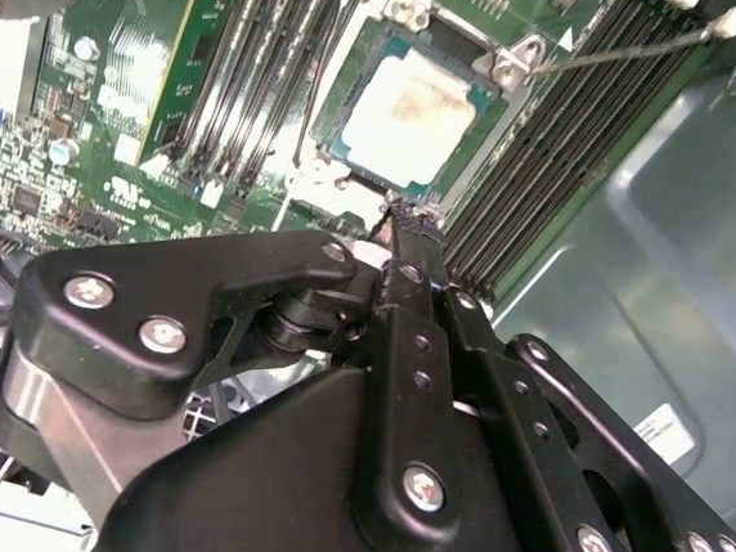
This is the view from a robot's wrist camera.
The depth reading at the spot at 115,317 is 0.07 meters.
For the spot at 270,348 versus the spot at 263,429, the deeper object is the spot at 270,348.
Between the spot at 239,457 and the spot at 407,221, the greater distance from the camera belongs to the spot at 407,221.
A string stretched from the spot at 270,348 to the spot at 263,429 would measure 0.04 meters.
